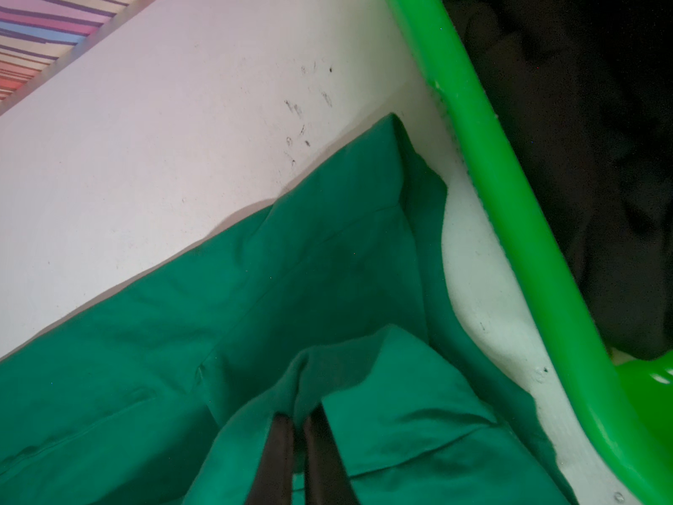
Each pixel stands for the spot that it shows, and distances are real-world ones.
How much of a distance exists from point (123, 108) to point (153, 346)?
0.207 meters

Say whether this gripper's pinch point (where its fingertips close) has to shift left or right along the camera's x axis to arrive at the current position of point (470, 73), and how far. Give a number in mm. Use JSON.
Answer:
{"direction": "right", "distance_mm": 62}

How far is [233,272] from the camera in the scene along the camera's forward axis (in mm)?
212

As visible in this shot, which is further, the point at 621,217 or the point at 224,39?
the point at 224,39

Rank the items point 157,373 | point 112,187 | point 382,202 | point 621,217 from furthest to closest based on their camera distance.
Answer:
1. point 112,187
2. point 157,373
3. point 382,202
4. point 621,217

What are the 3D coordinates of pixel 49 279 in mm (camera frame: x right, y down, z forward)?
(-285, 25, 239)

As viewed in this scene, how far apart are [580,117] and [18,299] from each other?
1.439ft

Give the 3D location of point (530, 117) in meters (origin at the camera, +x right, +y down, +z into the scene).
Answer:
(0.067, -0.045, 0.111)

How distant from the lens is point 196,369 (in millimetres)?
211

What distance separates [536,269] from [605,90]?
0.094 meters

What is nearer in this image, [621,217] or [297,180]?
[621,217]

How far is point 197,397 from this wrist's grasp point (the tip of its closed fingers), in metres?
0.166

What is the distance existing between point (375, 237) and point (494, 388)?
110 mm

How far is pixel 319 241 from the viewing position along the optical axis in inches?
8.04

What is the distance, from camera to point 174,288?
0.218m

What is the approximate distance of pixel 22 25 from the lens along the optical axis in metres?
0.233

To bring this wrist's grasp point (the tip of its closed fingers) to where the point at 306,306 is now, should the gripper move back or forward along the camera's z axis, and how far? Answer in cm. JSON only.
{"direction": "forward", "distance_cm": 11.4}

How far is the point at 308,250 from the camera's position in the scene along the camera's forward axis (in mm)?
206

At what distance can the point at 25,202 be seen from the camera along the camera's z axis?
247 millimetres

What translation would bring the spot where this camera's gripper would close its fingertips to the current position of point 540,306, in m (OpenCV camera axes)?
(0.083, -0.033, 0.014)

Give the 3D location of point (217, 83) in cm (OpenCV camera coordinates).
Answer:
(-10.3, -13.5, 22.8)

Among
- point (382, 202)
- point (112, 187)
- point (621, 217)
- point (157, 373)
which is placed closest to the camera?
point (621, 217)

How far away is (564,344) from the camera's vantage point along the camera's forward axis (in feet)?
0.347

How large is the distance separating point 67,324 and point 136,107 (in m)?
0.199

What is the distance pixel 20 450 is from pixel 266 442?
0.358 meters

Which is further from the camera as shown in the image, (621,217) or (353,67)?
(353,67)

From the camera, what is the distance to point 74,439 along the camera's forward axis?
22.6 cm
